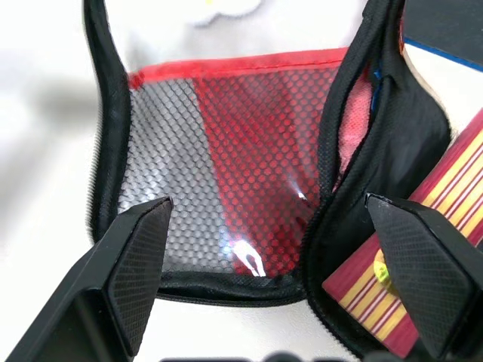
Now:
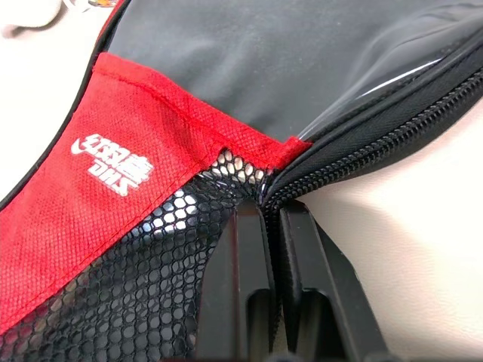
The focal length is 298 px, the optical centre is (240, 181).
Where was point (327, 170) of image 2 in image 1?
moved
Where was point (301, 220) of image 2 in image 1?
on the gripper
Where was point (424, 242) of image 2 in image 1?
out of view
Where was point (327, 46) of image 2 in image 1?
out of view
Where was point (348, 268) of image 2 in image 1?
on the gripper
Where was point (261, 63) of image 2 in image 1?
out of view
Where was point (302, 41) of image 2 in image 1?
out of view
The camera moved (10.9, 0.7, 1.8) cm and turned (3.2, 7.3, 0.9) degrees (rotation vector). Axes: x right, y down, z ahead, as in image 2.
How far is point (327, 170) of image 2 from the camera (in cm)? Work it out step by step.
Match in image 1: it moved, so can't triangulate
Estimated depth ≈ 8.0 cm
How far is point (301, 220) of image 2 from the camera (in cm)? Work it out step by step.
Match in image 1: it moves with the camera, so can't triangulate
Estimated depth ≈ 7.4 cm
